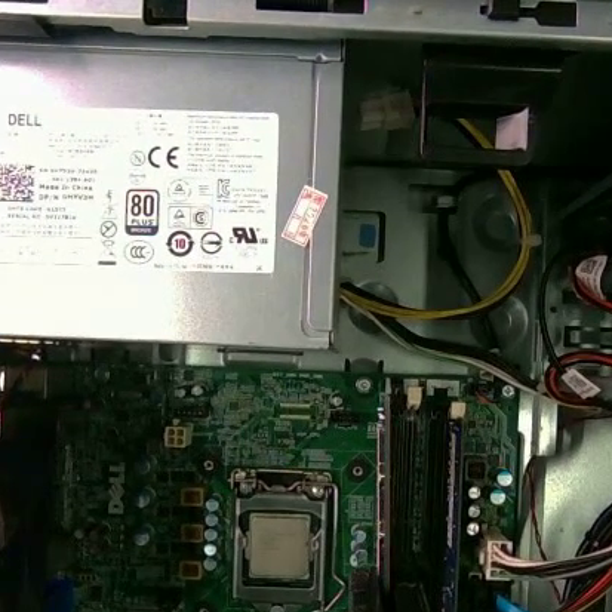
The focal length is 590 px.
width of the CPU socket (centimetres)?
4.5 cm

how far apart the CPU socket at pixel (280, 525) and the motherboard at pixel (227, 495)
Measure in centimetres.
3.1 cm

